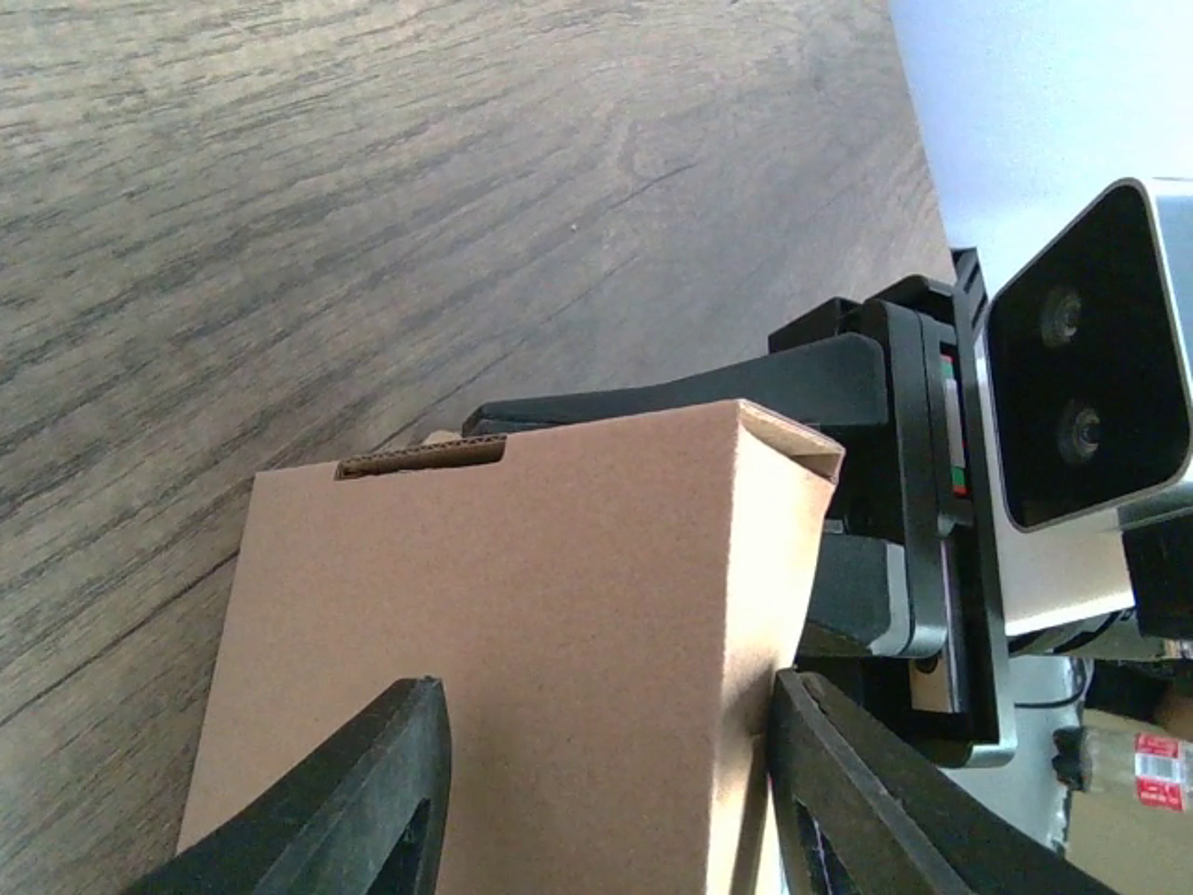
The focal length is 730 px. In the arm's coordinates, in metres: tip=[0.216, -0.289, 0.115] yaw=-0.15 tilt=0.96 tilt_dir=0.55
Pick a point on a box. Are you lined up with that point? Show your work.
Box: at (599, 582)
Where the gripper would land if it went straight down: (608, 720)
Error right in the picture ≈ -0.002 m
Error up in the picture ≈ 0.018 m
Picture right, in the arm's axes = (cos(yaw), sin(yaw)) = (cos(-0.15), sin(-0.15)) = (0.989, -0.149)
Picture up, in the arm's axes = (-sin(yaw), cos(yaw)) = (0.149, 0.989)
Move = error right × picture right + error up × picture up = -0.002 × (0.989, -0.149) + 0.018 × (0.149, 0.989) = (0.001, 0.018) m
Target = tip + move = (0.216, -0.289) + (0.001, 0.018) = (0.217, -0.271) m
Length of the move = √(0.001² + 0.018²) = 0.018 m
Lined up (within 0.02 m)? 0.018 < 0.02, so yes
